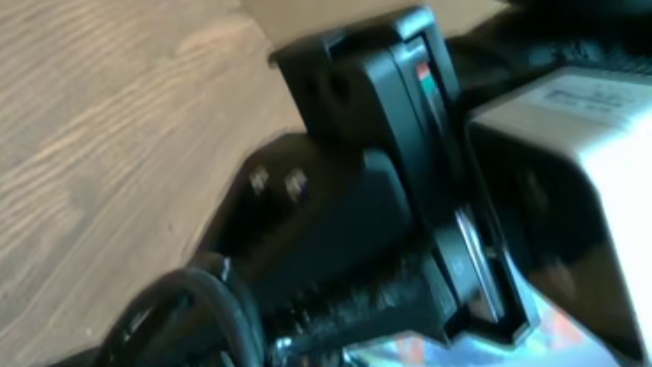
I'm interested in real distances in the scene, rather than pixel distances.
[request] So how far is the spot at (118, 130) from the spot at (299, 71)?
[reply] 46.0 centimeters
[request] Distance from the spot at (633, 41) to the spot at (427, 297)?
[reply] 10.0 centimeters
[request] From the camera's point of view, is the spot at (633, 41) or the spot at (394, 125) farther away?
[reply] the spot at (633, 41)
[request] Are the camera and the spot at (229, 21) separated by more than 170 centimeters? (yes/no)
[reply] no
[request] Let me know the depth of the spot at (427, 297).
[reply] 14.9 centimeters
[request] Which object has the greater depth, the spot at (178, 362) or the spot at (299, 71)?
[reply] the spot at (299, 71)
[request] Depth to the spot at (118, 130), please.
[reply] 57.2 centimeters
